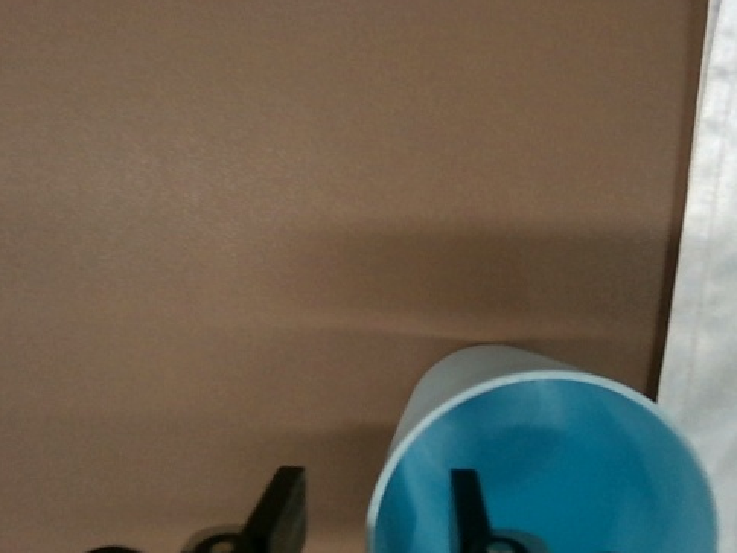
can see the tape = No.
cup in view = Yes.
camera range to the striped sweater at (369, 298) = Striped sweater not visible.
